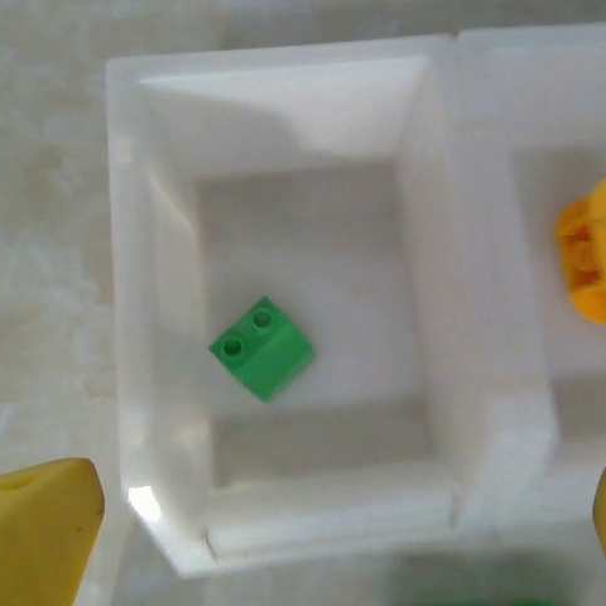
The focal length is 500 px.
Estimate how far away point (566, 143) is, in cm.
24.5
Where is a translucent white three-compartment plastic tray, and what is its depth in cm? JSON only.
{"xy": [379, 186], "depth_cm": 24.3}
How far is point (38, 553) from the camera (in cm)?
7.7
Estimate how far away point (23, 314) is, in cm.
22.7
